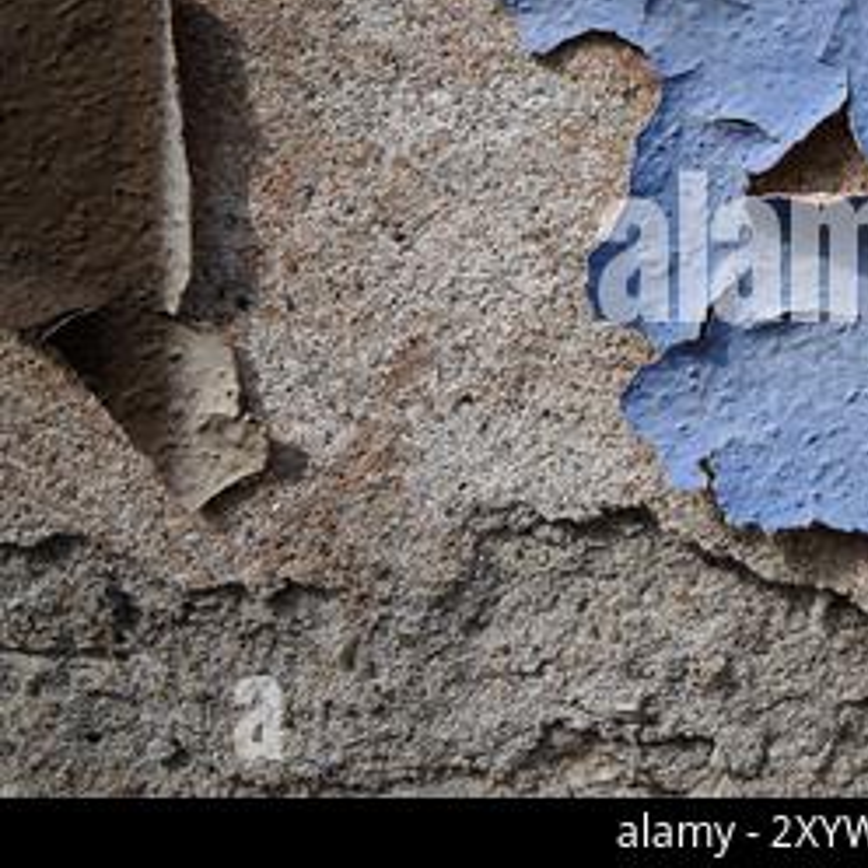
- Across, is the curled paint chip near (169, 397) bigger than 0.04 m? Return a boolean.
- False
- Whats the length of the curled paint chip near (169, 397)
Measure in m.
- 0.042 m
